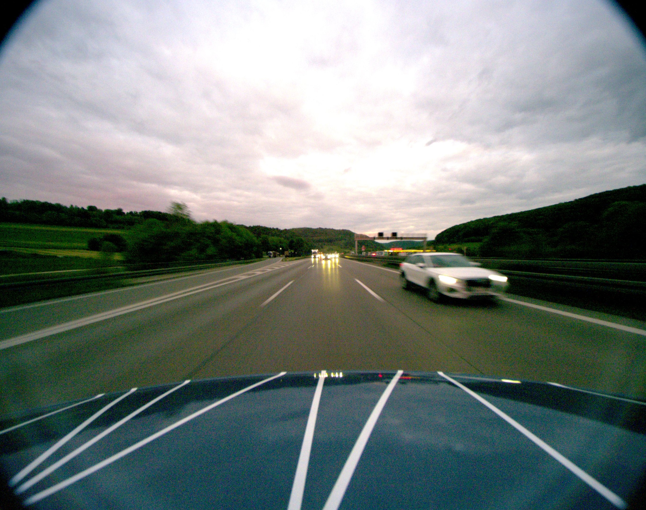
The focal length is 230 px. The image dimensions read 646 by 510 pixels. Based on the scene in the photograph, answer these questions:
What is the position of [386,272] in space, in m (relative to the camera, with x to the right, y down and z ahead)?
(3.26, 0.76, 11.91)

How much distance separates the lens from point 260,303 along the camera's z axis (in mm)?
8052

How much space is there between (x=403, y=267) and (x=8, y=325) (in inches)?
510

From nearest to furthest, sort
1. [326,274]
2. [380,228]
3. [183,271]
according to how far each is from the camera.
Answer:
[326,274] → [183,271] → [380,228]

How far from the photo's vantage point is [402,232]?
61.6 metres

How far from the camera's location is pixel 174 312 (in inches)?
276

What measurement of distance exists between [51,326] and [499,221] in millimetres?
66319

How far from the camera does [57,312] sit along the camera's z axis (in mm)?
7363

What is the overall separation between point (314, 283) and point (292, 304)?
5397 mm

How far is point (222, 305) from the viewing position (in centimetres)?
789

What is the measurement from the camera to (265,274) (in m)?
20.1

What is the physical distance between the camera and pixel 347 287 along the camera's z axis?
421 inches

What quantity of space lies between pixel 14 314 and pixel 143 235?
3955cm

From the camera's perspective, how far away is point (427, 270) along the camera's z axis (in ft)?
34.3

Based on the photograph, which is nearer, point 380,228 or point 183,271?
point 183,271

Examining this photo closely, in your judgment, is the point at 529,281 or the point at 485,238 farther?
the point at 485,238

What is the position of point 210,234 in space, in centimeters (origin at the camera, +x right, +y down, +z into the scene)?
(-2266, -458, 4536)

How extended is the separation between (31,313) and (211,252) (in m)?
35.6

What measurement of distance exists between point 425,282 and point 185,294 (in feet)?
36.6

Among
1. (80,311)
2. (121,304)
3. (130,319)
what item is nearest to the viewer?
(130,319)

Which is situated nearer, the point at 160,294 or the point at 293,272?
the point at 160,294

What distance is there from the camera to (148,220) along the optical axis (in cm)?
5096

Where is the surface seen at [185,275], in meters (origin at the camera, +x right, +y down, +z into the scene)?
(-12.24, 1.54, 20.01)
